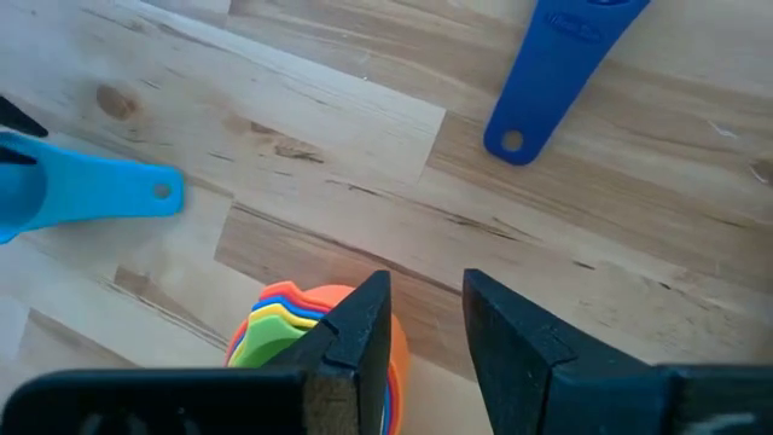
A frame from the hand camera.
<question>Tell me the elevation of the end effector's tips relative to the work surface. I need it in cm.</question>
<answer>The fingertips are 10.7cm off the work surface.</answer>
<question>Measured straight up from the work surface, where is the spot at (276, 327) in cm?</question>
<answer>Relative to the work surface, the height of the spot at (276, 327) is 6.6cm.</answer>
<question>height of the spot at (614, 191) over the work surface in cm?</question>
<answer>The spot at (614, 191) is 0.0cm above the work surface.</answer>
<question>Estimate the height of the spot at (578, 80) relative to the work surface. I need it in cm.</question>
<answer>Relative to the work surface, the height of the spot at (578, 80) is 1.8cm.</answer>
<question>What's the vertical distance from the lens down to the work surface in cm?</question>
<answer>The camera is 21.5cm above the work surface.</answer>
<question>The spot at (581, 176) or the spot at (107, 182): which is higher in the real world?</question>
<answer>Of the spot at (581, 176) and the spot at (107, 182), the spot at (107, 182) is higher.</answer>
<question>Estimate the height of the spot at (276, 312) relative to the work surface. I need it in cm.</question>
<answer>Measured up from the work surface, the spot at (276, 312) is at 6.4cm.</answer>
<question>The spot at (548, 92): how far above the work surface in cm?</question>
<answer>Measured up from the work surface, the spot at (548, 92) is at 1.6cm.</answer>
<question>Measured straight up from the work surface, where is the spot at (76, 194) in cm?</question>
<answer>The spot at (76, 194) is 2.5cm above the work surface.</answer>
